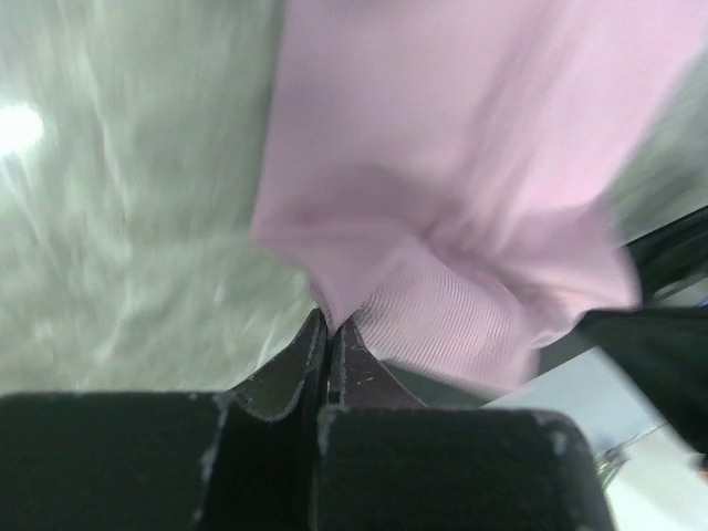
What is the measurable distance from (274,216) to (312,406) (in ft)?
0.345

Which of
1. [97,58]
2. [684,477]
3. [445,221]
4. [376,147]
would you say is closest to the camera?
[97,58]

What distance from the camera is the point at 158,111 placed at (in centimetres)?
13.0

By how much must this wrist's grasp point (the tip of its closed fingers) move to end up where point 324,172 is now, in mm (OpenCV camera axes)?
(-5, -54, 16)

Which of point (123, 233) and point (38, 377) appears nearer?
point (123, 233)

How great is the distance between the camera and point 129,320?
0.173 m

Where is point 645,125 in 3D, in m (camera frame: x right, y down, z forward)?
(0.151, -0.074, 0.221)

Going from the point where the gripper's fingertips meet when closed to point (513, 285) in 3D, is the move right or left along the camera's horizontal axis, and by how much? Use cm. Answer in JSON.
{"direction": "right", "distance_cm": 8.9}

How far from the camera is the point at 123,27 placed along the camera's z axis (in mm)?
115

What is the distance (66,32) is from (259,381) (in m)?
0.103

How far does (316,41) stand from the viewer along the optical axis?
0.448 feet

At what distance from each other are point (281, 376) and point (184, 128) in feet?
0.298

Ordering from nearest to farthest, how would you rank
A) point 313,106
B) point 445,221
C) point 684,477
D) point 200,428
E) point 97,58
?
1. point 200,428
2. point 97,58
3. point 313,106
4. point 445,221
5. point 684,477

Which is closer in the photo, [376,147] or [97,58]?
[97,58]

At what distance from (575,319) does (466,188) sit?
106mm

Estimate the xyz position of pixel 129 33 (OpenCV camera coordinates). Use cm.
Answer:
(-6.0, -6.4, 11.6)

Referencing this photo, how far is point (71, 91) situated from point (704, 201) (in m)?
0.373

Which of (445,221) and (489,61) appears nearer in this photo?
(489,61)

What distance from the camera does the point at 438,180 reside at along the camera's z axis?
190mm

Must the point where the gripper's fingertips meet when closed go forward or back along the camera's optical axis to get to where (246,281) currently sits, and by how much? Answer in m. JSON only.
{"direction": "forward", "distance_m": 0.035}

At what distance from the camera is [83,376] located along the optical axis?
0.595 ft

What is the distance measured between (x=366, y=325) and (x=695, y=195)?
0.272m

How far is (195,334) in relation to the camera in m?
0.191

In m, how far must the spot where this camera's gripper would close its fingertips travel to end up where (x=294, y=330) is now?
0.071

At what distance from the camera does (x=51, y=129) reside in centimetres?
12.2

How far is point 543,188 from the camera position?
8.26 inches

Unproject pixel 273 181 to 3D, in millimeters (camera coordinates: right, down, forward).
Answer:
(-29, -32, 158)
